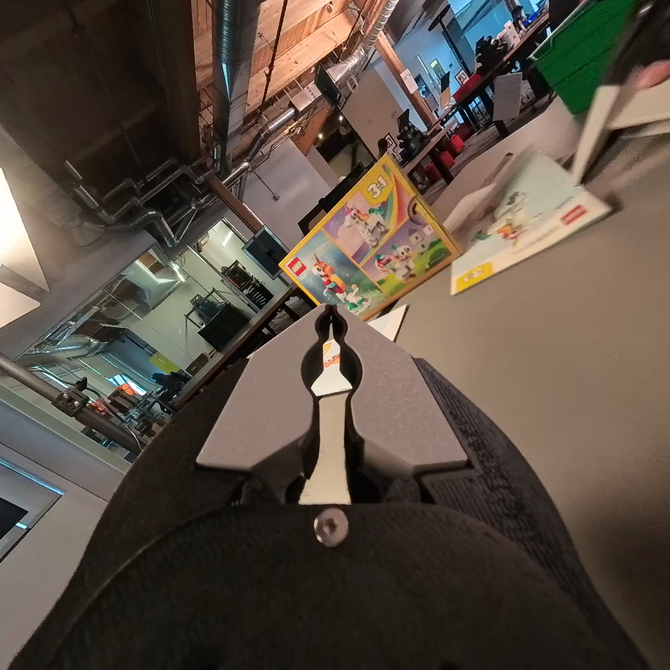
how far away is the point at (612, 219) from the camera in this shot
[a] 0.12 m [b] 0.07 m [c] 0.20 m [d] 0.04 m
c
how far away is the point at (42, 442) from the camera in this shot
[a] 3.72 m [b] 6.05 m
a
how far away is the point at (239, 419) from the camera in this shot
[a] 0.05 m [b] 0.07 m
b
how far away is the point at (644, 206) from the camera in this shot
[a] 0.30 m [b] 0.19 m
b
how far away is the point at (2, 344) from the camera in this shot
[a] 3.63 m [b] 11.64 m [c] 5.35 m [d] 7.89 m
a
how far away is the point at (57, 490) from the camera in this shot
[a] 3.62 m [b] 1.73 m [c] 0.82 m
a
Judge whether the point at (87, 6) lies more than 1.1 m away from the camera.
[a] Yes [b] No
a
